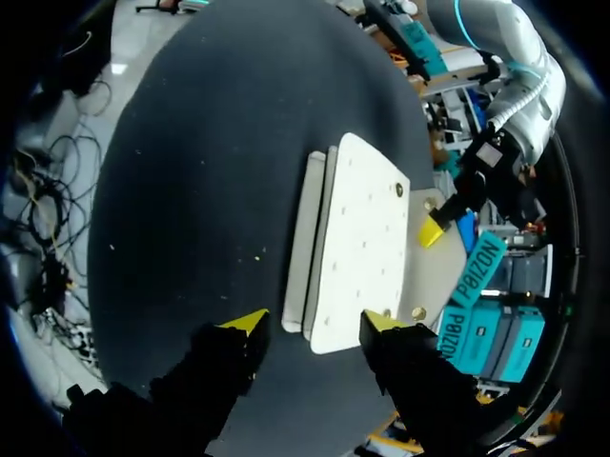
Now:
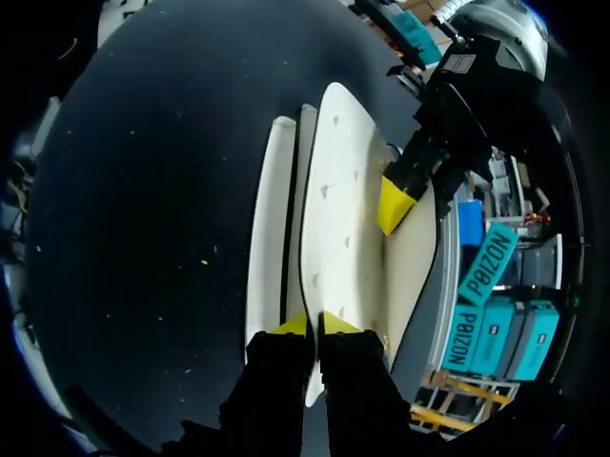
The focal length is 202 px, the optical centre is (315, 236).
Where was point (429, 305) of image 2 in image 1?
hidden
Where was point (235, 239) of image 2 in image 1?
[283, 240]
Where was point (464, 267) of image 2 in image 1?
hidden
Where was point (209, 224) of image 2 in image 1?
[267, 229]
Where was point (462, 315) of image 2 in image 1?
[451, 316]
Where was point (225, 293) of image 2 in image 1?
[274, 277]
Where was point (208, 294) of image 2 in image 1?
[264, 277]
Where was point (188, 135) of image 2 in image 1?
[251, 165]
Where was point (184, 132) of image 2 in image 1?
[248, 162]
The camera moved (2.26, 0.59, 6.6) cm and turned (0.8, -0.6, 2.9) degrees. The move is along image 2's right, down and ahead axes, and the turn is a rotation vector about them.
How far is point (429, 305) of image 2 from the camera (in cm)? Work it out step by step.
In image 1: hidden, so can't triangulate
Estimated depth ≈ 38.1 cm
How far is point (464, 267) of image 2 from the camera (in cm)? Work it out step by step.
In image 1: hidden, so can't triangulate
Estimated depth ≈ 73.0 cm
